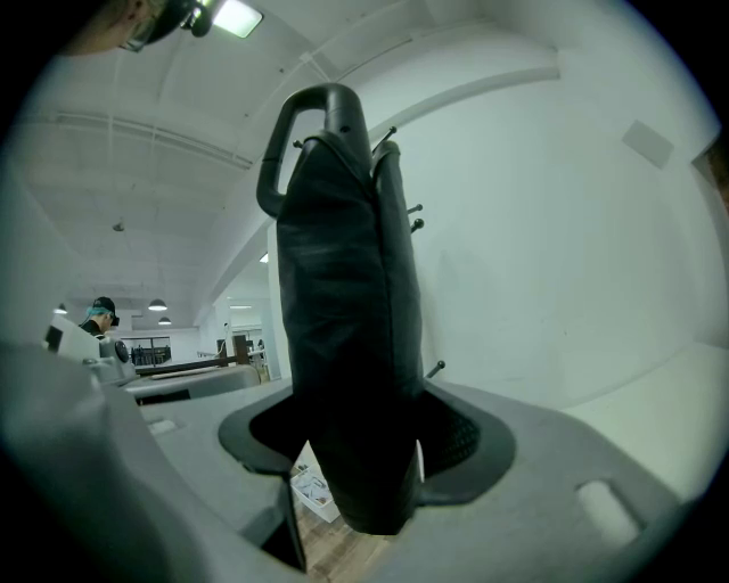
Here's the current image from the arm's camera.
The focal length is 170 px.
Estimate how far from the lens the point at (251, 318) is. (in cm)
481.9

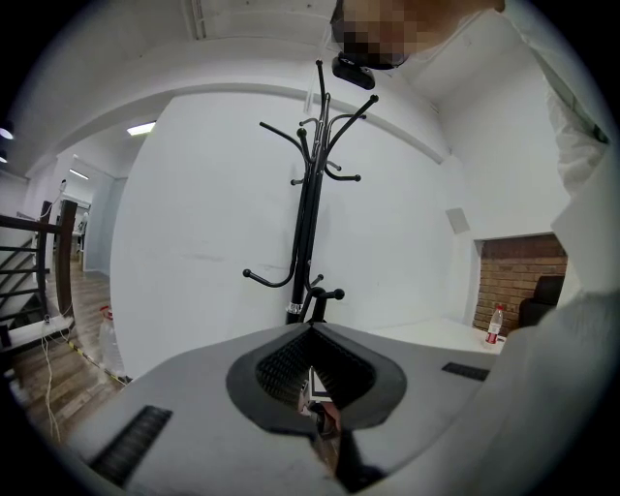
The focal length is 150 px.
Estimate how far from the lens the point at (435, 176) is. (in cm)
103.6

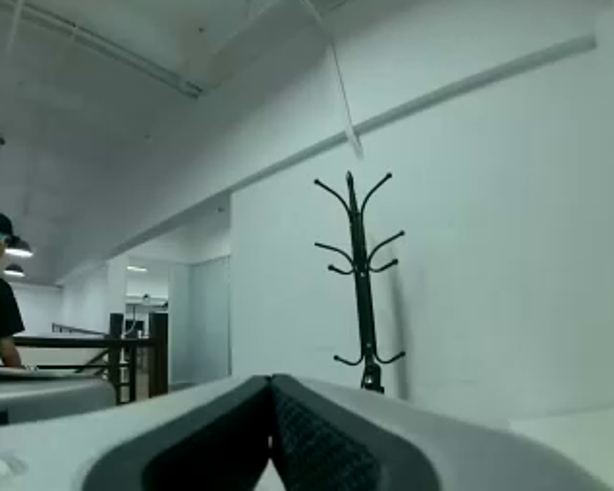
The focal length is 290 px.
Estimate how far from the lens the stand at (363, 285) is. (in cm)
112.7

